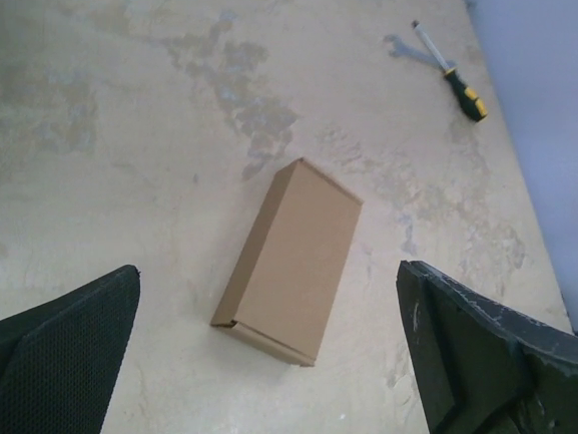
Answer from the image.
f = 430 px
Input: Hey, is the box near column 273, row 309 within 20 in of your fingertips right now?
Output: yes
